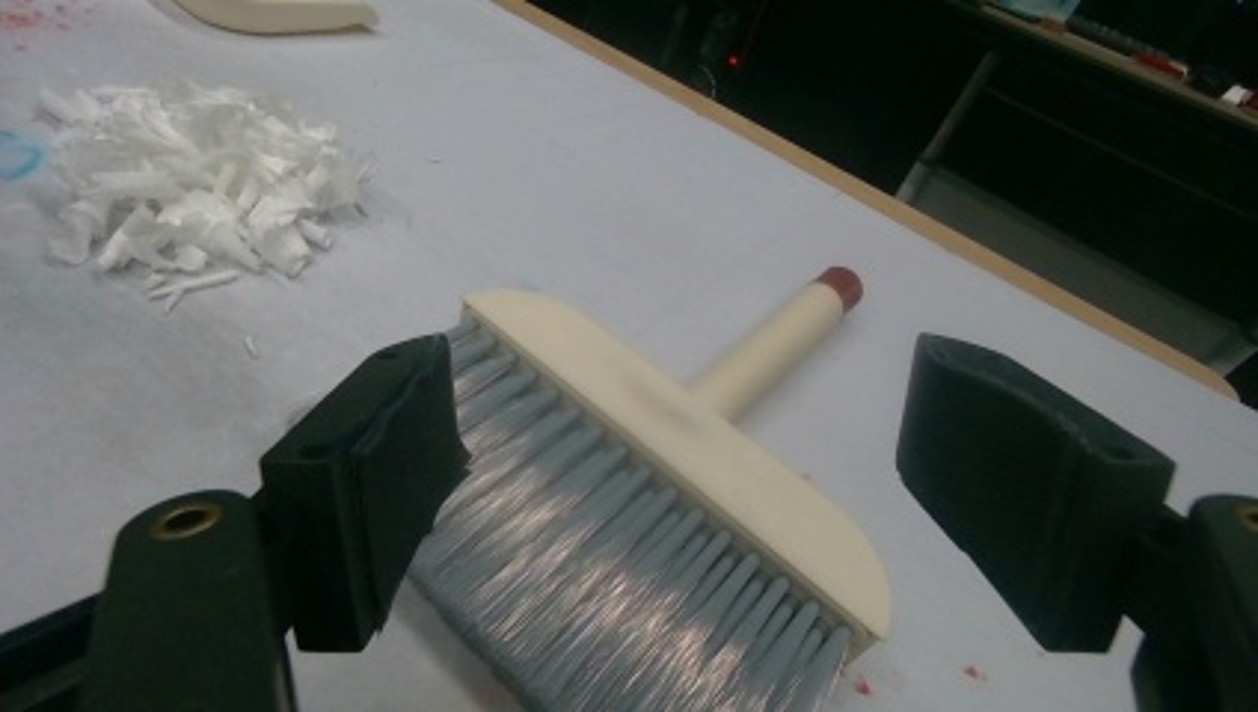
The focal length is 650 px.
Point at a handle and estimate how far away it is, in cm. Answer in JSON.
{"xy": [787, 333], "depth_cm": 27.6}
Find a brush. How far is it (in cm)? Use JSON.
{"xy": [645, 568], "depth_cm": 17.5}
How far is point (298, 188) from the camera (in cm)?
26.6
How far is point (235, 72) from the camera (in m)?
0.332
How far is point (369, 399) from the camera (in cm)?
7.7
